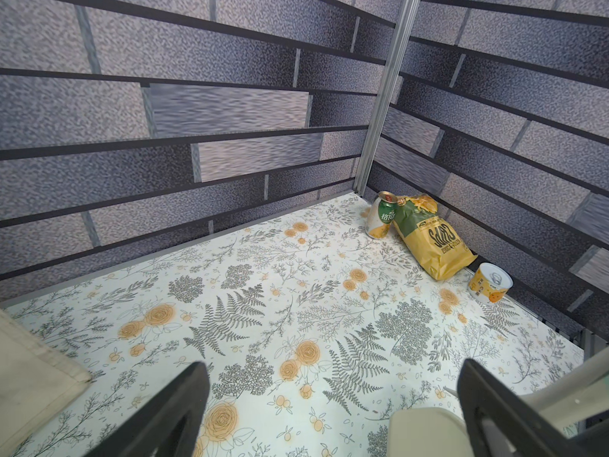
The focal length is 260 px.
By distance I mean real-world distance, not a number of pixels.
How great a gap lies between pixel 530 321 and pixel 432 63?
0.665 m

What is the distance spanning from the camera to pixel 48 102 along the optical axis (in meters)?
0.377

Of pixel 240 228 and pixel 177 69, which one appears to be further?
pixel 240 228

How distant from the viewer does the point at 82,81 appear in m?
0.386

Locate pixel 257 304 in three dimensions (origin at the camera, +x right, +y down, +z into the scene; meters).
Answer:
(-0.085, 0.133, 0.492)

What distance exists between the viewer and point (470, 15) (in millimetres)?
577

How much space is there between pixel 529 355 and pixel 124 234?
836 mm

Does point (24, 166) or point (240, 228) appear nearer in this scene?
point (24, 166)

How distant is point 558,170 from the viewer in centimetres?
52.2

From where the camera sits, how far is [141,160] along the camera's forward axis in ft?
1.584

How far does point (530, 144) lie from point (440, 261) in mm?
328

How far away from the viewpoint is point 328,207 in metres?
0.795

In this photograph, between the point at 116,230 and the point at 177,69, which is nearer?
the point at 177,69

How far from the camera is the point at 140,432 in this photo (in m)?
0.068

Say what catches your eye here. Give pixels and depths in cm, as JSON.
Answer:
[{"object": "small yellow cup", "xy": [490, 283], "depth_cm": 54.6}]

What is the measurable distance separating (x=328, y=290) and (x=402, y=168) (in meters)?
0.500

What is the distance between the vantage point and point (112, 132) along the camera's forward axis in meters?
0.436

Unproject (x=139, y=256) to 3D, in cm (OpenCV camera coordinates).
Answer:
(-33.8, 5.4, 56.9)
